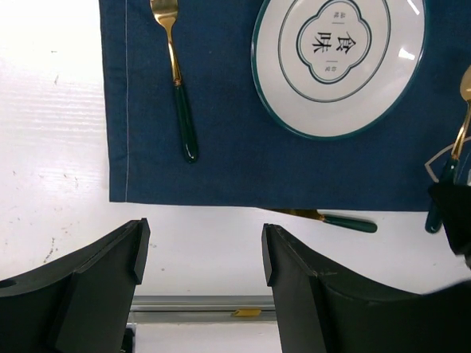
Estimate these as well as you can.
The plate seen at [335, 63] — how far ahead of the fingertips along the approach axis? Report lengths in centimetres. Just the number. 22.8
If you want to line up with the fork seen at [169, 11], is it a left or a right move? left
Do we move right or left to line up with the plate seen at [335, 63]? right
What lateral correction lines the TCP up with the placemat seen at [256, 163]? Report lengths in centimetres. right by 5.1
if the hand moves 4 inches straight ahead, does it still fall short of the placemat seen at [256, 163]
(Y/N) Y.
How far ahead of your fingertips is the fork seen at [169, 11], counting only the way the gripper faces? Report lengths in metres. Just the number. 0.226
